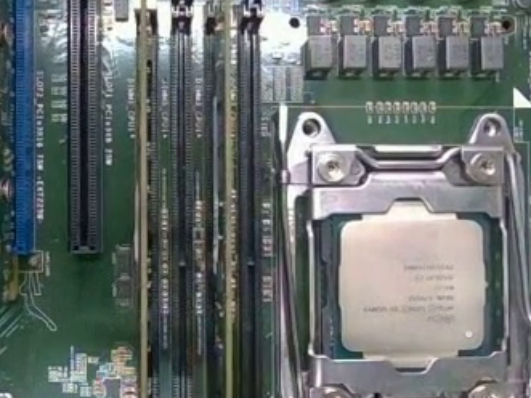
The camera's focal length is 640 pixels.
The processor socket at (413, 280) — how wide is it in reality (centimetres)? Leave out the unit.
4.5
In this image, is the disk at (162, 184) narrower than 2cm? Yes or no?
No disk in this image.
